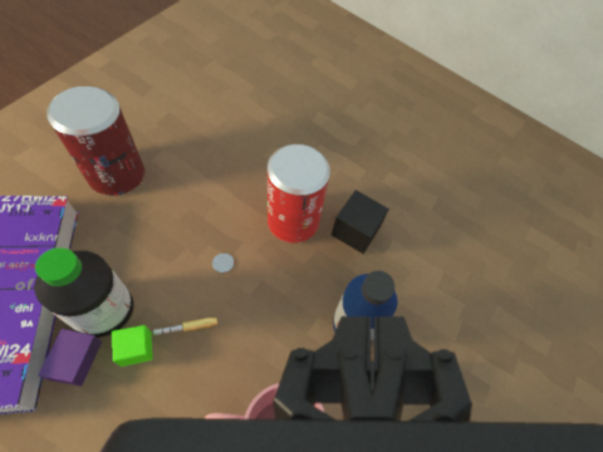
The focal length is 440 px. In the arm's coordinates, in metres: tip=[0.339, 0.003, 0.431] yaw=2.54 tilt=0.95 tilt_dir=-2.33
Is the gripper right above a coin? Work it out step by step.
Coin: at (222, 263)
Spot straight below the gripper: (303, 421)
Offset right in the picture ≈ -0.109 m
Offset up in the picture ≈ 0.170 m
Picture right, in the arm's axes = (cos(yaw), sin(yaw)) = (cos(2.54), sin(2.54)) = (-0.824, 0.566)
Picture up, in the arm's axes = (-sin(yaw), cos(yaw)) = (-0.566, -0.824)
Move = offset right × picture right + offset up × picture up = -0.109 × (-0.824, 0.566) + 0.170 × (-0.566, -0.824) = (-0.006, -0.202) m
Goal = tip + move = (0.339, 0.003) + (-0.006, -0.202) = (0.333, -0.199) m
Length of the move = √((-0.006)² + (-0.202)²) = 0.202 m
Lined up (within 0.02 m)? 0.202 ≥ 0.02, so no
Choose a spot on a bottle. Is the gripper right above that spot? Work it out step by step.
Bottle: at (368, 298)
Spot straight below the gripper: (303, 421)
Offset right in the picture ≈ 0.045 m
Offset up in the picture ≈ 0.097 m
Picture right, in the arm's axes = (cos(yaw), sin(yaw)) = (cos(2.54), sin(2.54)) = (-0.824, 0.566)
Picture up, in the arm's axes = (-sin(yaw), cos(yaw)) = (-0.566, -0.824)
Move = offset right × picture right + offset up × picture up = 0.045 × (-0.824, 0.566) + 0.097 × (-0.566, -0.824) = (-0.092, -0.054) m
Goal = tip + move = (0.339, 0.003) + (-0.092, -0.054) = (0.247, -0.051) m
Length of the move = √((-0.092)² + (-0.054)²) = 0.107 m
Lined up (within 0.02 m)? 0.107 ≥ 0.02, so no
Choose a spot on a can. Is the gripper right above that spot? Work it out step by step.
Can: at (295, 192)
Spot straight below the gripper: (303, 421)
Offset right in the picture ≈ -0.031 m
Offset up in the picture ≈ 0.206 m
Picture right, in the arm's axes = (cos(yaw), sin(yaw)) = (cos(2.54), sin(2.54)) = (-0.824, 0.566)
Picture up, in the arm's axes = (-sin(yaw), cos(yaw)) = (-0.566, -0.824)
Move = offset right × picture right + offset up × picture up = -0.031 × (-0.824, 0.566) + 0.206 × (-0.566, -0.824) = (-0.091, -0.187) m
Goal = tip + move = (0.339, 0.003) + (-0.091, -0.187) = (0.248, -0.184) m
Length of the move = √((-0.091)² + (-0.187)²) = 0.208 m
Lined up (within 0.02 m)? 0.208 ≥ 0.02, so no
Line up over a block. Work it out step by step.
Block: at (132, 345)
Spot straight below the gripper: (303, 421)
Offset right in the picture ≈ -0.175 m
Offset up in the picture ≈ 0.062 m
Picture right, in the arm's axes = (cos(yaw), sin(yaw)) = (cos(2.54), sin(2.54)) = (-0.824, 0.566)
Picture up, in the arm's axes = (-sin(yaw), cos(yaw)) = (-0.566, -0.824)
Move = offset right × picture right + offset up × picture up = -0.175 × (-0.824, 0.566) + 0.062 × (-0.566, -0.824) = (0.109, -0.150) m
Goal = tip + move = (0.339, 0.003) + (0.109, -0.150) = (0.448, -0.147) m
Length of the move = √(0.109² + (-0.150)²) = 0.185 m
Lined up to begin with (within 0.02 m)? 0.185 ≥ 0.02, so no
